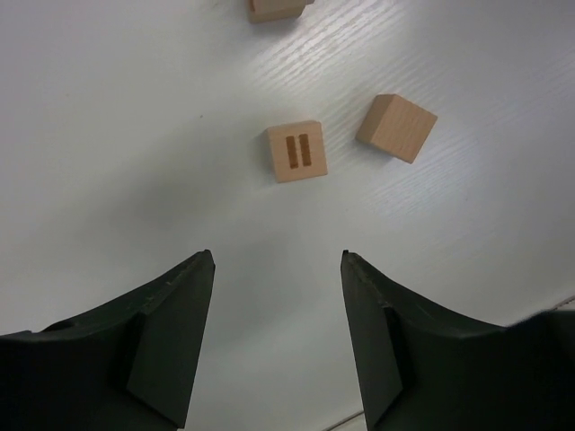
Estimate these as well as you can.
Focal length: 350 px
Roughly how far is the marked block seen at (x=296, y=151) from the table seen at (x=108, y=126) in the actual scene? (Unit: cm) No need to be exact.

12

Estimate depth: the marked block seen at (x=296, y=151). (Unit: cm) No need to be exact.

20

From the camera, how far is the plain block seen at (x=396, y=127)? (Unit: cm) No need to be exact.

20

how about pixel (x=96, y=115), is it farther than 46 centimetres from the camera
Return a boolean.

false

How far does the table seen at (x=108, y=126) lie from the point of view of this shot? (Unit: cm) No need to be exact.

21

